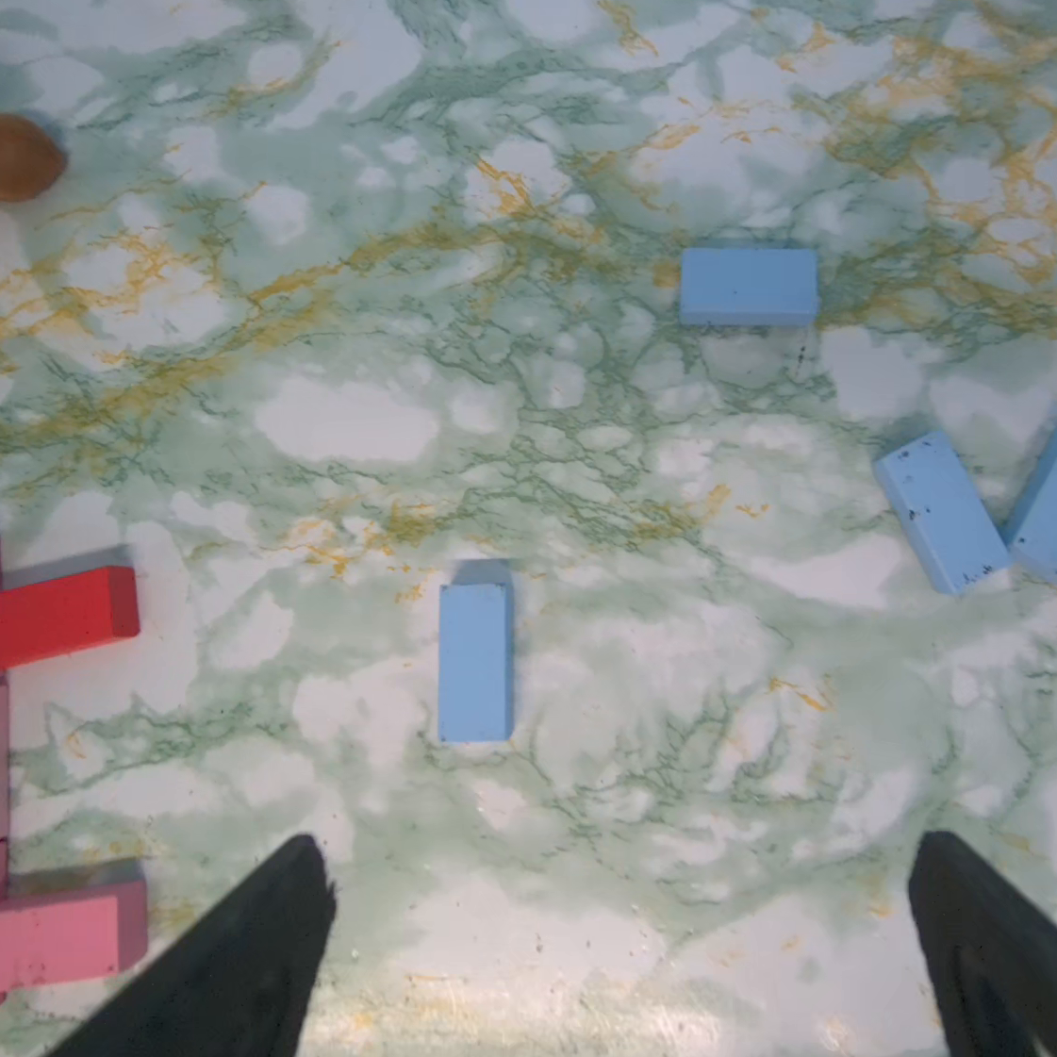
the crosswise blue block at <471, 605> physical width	3.0 centimeters
